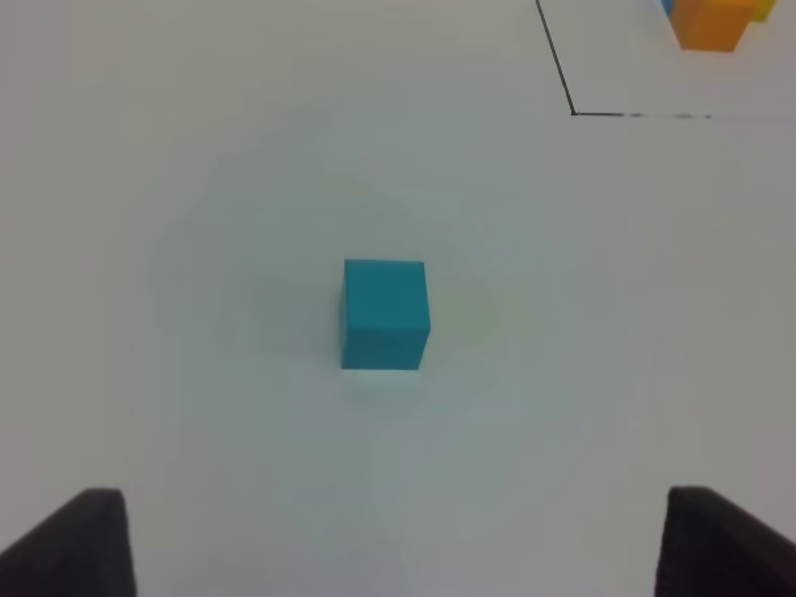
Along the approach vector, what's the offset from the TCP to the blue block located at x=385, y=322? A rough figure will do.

23 centimeters.

